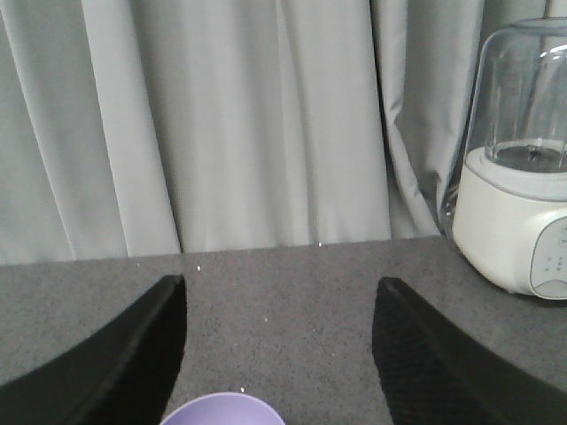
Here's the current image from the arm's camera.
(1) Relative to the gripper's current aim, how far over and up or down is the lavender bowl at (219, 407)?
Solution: 0.063 meters to the left, then 0.287 meters down
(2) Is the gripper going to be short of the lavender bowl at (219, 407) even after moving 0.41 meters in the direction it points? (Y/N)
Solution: N
